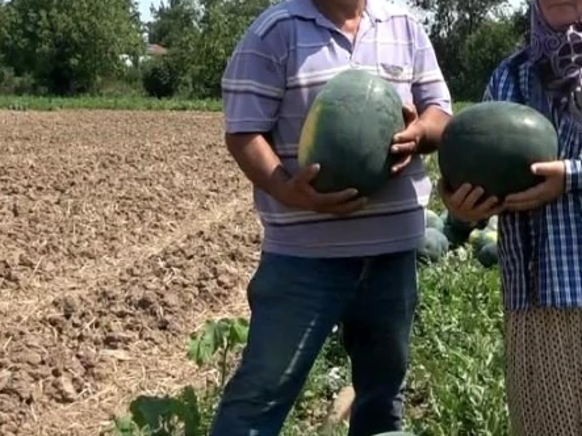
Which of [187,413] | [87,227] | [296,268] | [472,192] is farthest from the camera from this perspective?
[87,227]

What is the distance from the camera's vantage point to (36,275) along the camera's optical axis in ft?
31.7

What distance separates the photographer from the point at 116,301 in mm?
8371

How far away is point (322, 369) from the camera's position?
19.8 feet

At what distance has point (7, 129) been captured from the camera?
29.9m

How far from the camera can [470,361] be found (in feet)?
17.6

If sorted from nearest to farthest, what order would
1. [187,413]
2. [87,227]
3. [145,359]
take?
[187,413]
[145,359]
[87,227]

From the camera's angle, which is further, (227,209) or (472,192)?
(227,209)

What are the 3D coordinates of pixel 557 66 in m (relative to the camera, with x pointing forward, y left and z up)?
(3.28, -0.84, 0.48)

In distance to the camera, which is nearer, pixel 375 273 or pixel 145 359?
pixel 375 273

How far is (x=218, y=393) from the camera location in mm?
5699

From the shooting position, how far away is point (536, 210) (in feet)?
10.9

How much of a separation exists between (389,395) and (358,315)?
392 millimetres

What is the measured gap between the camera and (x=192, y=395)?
4.68 m

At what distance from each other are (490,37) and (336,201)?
6459cm

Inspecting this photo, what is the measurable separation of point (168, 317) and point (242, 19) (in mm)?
70613

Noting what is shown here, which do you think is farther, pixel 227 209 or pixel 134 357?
pixel 227 209

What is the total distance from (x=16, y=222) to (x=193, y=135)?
636 inches

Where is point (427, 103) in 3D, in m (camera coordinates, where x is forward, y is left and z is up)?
(3.96, -0.51, 0.43)

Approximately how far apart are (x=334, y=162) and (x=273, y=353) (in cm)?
79

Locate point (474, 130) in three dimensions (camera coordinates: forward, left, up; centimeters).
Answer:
(314, -55, 26)

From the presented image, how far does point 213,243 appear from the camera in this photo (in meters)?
11.0

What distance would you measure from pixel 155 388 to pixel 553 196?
159 inches
